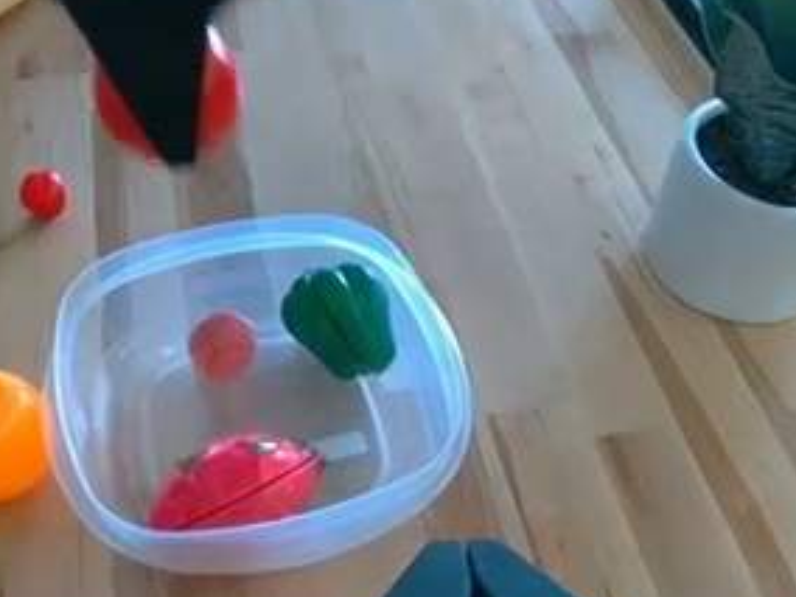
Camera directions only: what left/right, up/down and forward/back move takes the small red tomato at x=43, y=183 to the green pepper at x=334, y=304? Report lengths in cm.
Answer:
right by 16.2 cm, then down by 7.6 cm, then back by 7.4 cm
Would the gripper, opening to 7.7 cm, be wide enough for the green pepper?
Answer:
yes
